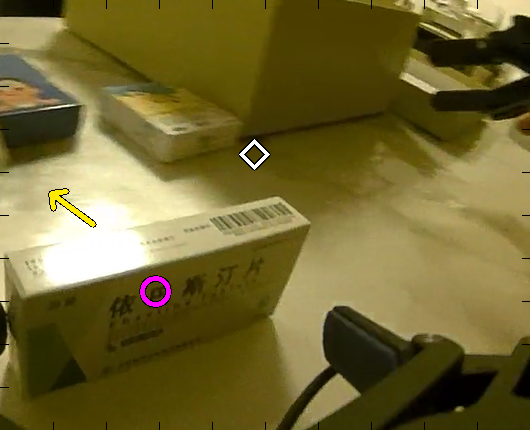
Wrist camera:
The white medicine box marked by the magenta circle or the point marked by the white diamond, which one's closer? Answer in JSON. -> {"value": "white medicine box marked by the magenta circle"}
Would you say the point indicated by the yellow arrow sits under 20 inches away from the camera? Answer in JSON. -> {"value": true}
